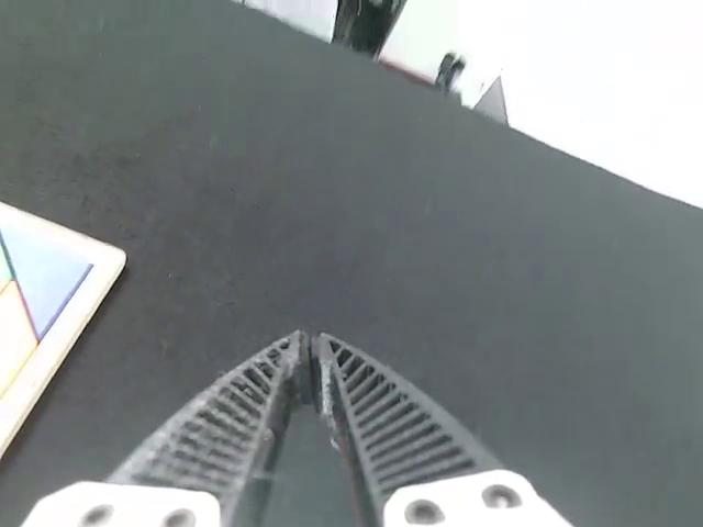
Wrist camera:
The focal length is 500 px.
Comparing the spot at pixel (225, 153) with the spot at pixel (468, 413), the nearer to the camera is the spot at pixel (468, 413).
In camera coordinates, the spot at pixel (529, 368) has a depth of 12.2 in.
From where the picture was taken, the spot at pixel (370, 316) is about 11.3 in away.
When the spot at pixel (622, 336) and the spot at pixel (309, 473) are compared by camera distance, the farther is the spot at pixel (622, 336).
